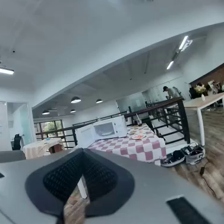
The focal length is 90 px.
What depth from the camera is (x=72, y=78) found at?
214.2 centimetres

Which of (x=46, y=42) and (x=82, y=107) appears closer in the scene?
(x=46, y=42)

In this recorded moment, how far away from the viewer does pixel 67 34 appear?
1.678 metres

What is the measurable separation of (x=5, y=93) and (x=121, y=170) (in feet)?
13.186

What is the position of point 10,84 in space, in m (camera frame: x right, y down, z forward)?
(-3.655, -1.016, 1.828)

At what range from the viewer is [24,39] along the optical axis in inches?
44.81

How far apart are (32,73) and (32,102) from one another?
4.064 feet

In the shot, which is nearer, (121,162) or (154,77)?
(121,162)

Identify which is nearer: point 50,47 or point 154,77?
point 50,47

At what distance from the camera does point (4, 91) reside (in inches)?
64.30

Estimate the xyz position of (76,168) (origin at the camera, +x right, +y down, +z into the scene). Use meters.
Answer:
(-0.035, 0.065, 0.088)

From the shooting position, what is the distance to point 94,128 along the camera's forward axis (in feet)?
4.171

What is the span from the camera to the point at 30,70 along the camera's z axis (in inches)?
85.44

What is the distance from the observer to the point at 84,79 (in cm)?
216.4

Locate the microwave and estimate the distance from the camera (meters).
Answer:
(101,129), 1.278 meters

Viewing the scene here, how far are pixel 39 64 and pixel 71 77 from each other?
1522 millimetres

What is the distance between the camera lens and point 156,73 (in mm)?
4876

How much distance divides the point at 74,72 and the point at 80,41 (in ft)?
3.036
